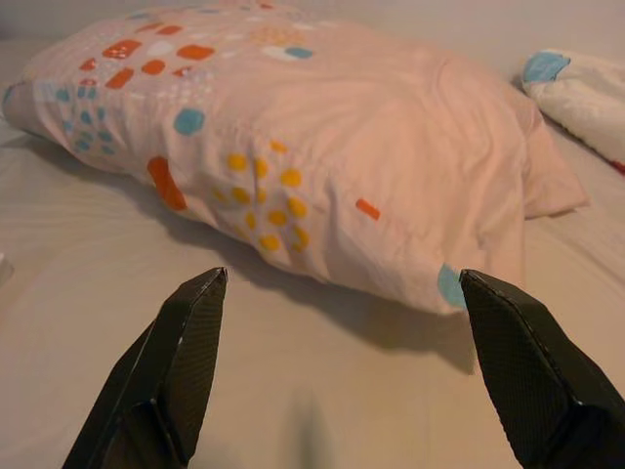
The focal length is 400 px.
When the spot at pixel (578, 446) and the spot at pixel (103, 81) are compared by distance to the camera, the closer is the spot at pixel (578, 446).
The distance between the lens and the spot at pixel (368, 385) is 29.9 centimeters.
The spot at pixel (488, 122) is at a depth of 34.1 centimeters.
